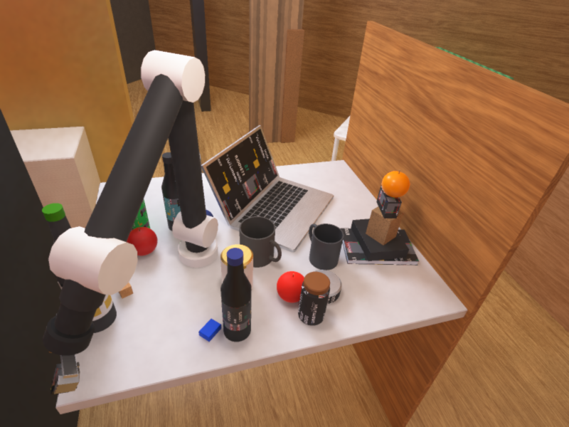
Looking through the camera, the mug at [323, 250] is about 90.0 cm away.
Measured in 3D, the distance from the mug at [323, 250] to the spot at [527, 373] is 125.6 cm.
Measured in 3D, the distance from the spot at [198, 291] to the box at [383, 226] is 49.5 cm.
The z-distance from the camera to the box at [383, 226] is 93.7 cm.
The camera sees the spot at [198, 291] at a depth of 85.9 cm.
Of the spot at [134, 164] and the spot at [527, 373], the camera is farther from the spot at [527, 373].
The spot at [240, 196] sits 108.5 cm from the camera.
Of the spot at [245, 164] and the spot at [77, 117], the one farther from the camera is the spot at [77, 117].
